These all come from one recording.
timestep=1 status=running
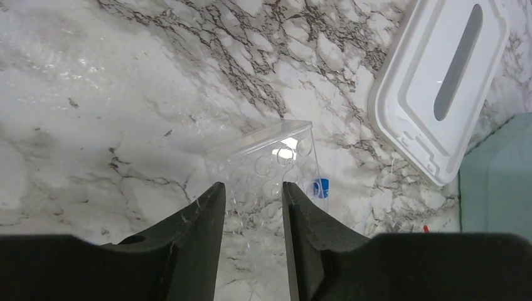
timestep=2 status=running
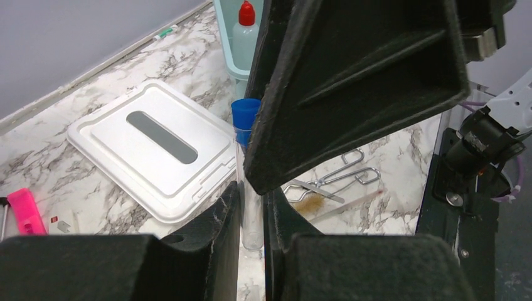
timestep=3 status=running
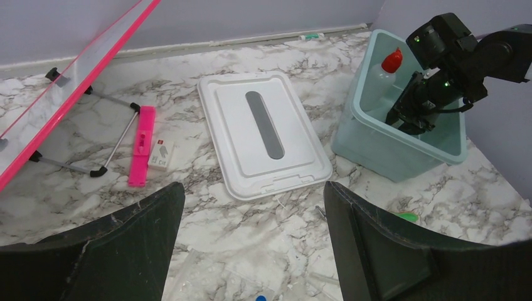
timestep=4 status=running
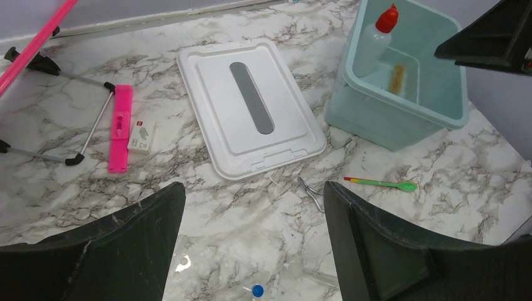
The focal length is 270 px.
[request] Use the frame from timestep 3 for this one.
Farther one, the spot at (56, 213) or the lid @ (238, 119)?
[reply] the lid @ (238, 119)
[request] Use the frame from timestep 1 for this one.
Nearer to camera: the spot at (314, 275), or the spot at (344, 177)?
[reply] the spot at (314, 275)
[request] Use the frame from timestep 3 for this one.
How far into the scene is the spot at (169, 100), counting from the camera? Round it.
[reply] 0.54 m
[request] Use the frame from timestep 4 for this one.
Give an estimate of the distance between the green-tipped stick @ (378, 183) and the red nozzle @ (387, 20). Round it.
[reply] 0.30 m
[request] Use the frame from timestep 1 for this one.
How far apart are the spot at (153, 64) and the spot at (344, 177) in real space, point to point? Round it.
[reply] 0.21 m
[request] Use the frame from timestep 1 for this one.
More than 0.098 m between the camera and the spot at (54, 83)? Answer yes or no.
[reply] yes
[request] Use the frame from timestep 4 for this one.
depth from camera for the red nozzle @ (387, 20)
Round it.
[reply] 0.50 m
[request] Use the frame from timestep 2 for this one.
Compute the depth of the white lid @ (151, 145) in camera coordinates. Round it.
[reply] 0.48 m
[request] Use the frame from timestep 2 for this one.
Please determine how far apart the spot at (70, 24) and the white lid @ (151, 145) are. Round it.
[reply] 0.31 m
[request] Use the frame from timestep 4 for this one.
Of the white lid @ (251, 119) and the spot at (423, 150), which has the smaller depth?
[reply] the white lid @ (251, 119)
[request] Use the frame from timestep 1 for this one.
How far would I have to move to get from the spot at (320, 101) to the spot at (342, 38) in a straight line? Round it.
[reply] 0.07 m
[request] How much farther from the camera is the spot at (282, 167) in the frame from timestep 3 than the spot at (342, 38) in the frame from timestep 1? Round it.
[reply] 0.25 m
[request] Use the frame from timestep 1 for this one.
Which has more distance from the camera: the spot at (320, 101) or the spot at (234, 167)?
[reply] the spot at (320, 101)
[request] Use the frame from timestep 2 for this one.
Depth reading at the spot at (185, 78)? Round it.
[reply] 0.61 m
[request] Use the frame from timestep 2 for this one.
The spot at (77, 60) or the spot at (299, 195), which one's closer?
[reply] the spot at (299, 195)
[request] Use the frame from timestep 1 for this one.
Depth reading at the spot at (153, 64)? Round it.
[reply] 0.17 m
